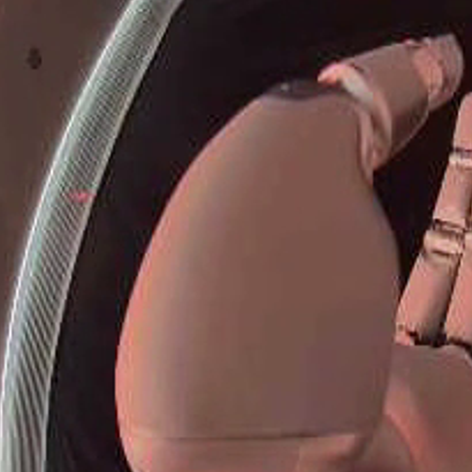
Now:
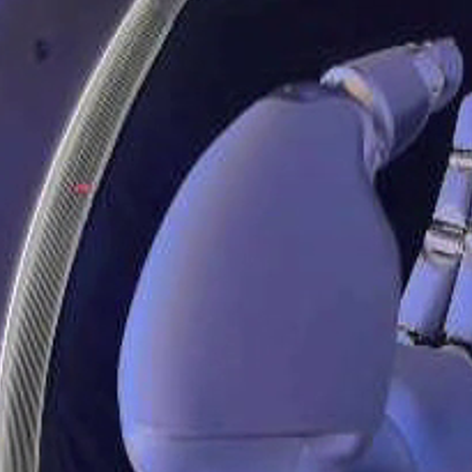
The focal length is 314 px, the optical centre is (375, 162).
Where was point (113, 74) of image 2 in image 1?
[109, 80]
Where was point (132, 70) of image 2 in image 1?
[127, 74]
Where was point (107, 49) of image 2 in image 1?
[102, 55]
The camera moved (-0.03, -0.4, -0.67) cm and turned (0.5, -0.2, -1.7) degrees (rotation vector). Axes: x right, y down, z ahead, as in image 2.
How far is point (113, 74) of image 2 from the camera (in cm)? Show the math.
Same point in image 1: (109, 80)
Lens distortion: too large to triangulate
Estimated depth: about 104.8 cm
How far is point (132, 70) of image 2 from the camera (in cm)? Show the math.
Same point in image 1: (127, 74)
Lens distortion: too large to triangulate
Estimated depth: about 111.6 cm
